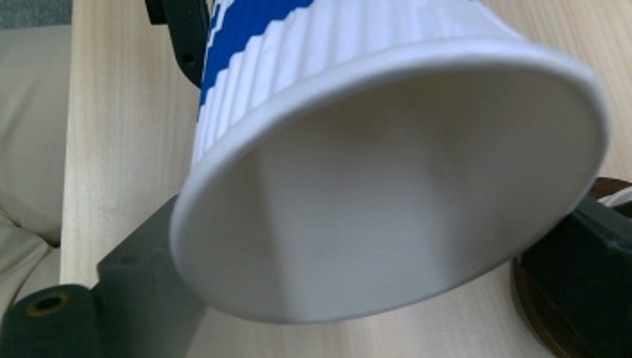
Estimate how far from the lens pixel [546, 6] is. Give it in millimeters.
Around 250 millimeters
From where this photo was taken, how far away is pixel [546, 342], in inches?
Around 7.3 inches
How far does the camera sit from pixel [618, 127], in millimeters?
Around 226 millimeters
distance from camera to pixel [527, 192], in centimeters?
Around 7.4 centimeters
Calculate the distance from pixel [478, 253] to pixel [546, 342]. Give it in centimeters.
Around 14.4 centimeters
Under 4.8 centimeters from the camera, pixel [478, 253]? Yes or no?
No
